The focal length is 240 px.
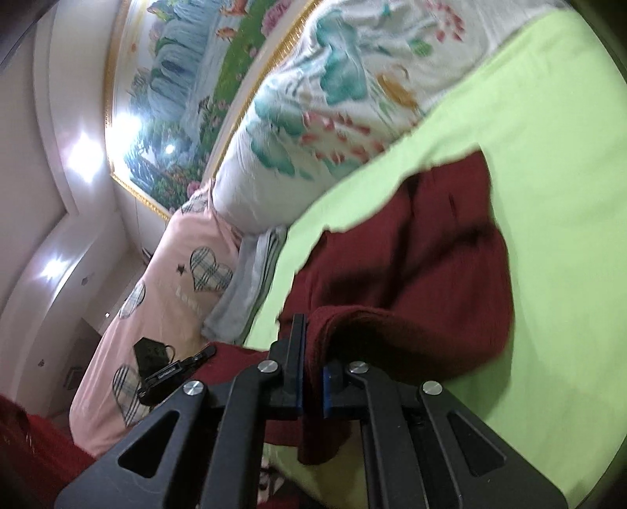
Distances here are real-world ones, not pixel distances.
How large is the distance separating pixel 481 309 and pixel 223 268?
0.963 meters

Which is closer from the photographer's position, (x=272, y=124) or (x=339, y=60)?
(x=339, y=60)

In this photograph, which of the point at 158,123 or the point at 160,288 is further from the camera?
the point at 158,123

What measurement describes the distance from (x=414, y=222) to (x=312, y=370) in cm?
29.2

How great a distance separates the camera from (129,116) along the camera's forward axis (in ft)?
3.157

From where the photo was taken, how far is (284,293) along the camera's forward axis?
0.663m

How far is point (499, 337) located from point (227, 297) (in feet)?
2.993

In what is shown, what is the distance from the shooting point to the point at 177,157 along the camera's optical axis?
1.131m

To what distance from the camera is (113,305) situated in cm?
251.4

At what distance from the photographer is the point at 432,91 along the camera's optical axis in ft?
1.325

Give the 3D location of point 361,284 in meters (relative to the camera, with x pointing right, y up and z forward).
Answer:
(0.066, -0.030, 0.309)

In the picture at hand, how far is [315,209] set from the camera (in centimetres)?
75.4

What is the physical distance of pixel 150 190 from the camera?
4.766ft

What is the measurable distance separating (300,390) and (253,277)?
78.4 centimetres

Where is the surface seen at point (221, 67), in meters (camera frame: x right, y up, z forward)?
(-0.346, 0.757, 0.672)

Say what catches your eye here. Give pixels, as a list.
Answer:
- green sheet [549,195]

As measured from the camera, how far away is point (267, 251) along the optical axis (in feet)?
2.767

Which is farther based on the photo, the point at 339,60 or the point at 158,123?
the point at 158,123
